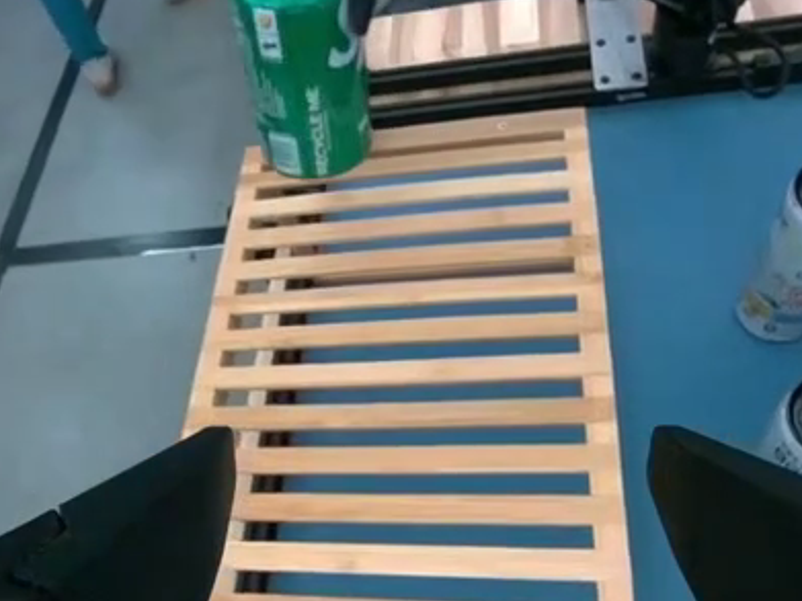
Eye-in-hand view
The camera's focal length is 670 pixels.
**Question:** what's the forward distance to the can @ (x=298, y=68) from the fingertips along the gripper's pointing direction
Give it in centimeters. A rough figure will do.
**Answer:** Approx. 26 cm.

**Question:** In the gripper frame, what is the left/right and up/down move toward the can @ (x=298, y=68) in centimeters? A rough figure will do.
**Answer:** Left: 5 cm / up: 7 cm.

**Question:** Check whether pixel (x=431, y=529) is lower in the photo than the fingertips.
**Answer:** Yes.

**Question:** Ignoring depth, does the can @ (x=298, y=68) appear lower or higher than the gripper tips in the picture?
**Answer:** Higher.

